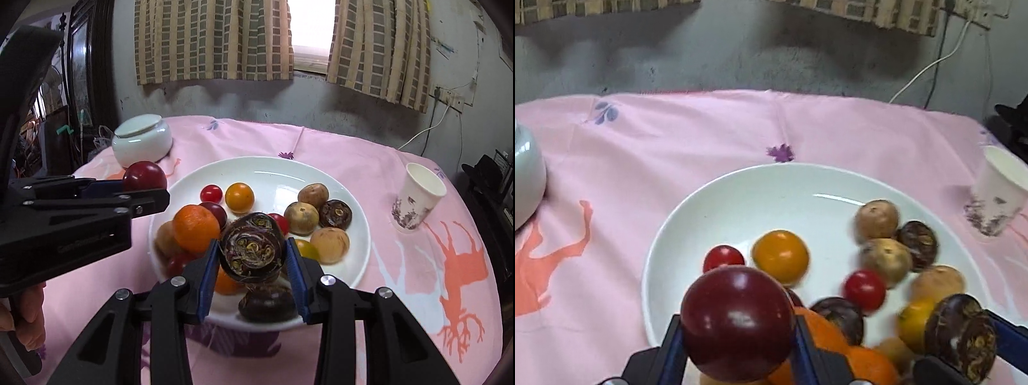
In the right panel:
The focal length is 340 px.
In reality, the dark red round fruit at (730, 311) is 1.4 in wide.
In the real scene, the white plate at (765, 182) and the dark red round fruit at (730, 311) are separated by 8.2 in, point to point.
